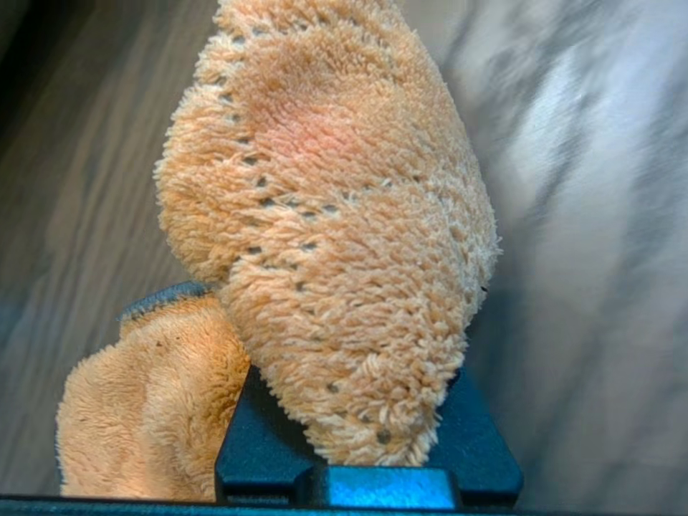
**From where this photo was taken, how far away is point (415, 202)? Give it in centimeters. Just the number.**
7.8

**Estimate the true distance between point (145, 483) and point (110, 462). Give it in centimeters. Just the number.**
1.4

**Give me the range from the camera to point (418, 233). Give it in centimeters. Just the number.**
7.6

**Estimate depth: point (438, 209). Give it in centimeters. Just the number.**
7.9

